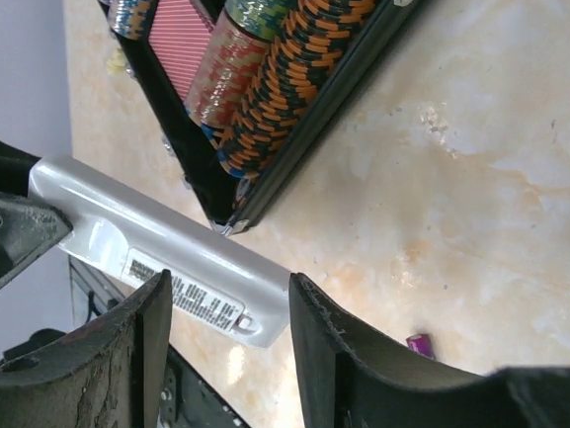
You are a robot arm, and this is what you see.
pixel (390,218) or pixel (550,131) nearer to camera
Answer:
When pixel (390,218) and pixel (550,131) are compared by distance to the camera, the closer is pixel (550,131).
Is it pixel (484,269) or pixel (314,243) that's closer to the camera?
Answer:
Pixel (484,269) and pixel (314,243) differ in depth, and the closer of them is pixel (484,269).
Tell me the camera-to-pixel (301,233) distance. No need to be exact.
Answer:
Relative to the camera, pixel (301,233) sits at a depth of 287 millimeters.
